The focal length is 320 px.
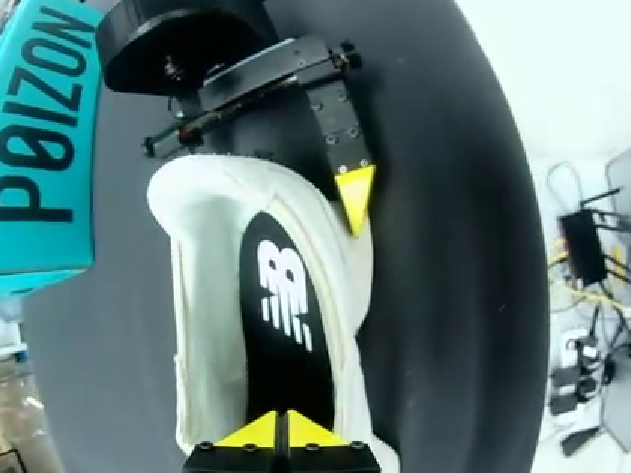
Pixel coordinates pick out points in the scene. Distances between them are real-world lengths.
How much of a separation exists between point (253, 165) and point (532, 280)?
0.552 ft

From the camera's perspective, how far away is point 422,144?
188 millimetres

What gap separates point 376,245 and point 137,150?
24.3cm

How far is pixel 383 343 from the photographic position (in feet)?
0.611

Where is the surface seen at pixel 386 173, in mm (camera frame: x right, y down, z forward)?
(45, -40, 194)

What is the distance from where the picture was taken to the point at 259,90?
6.20 inches

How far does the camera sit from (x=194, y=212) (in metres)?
0.135

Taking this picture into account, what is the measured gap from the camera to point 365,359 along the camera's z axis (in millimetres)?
189

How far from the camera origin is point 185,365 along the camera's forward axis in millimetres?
131

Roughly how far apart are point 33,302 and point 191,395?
1.477 feet

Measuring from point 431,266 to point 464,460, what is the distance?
136 mm

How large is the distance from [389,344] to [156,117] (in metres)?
0.282

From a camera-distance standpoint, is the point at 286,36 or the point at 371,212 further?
the point at 286,36

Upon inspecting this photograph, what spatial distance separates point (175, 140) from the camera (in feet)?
0.604

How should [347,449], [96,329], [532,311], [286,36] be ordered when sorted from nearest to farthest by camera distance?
[347,449]
[532,311]
[286,36]
[96,329]

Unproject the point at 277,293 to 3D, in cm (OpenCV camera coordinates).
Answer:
(-2.1, 3.1, 17.1)

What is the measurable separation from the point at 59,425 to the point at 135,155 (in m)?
0.464

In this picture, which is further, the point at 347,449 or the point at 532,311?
the point at 532,311

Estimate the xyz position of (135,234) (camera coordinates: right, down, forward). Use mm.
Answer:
(-166, -7, 263)

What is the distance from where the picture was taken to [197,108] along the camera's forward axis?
0.580ft

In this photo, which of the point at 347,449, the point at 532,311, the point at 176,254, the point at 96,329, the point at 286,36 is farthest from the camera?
the point at 96,329

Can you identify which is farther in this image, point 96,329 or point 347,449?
point 96,329

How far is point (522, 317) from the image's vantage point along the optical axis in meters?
0.160
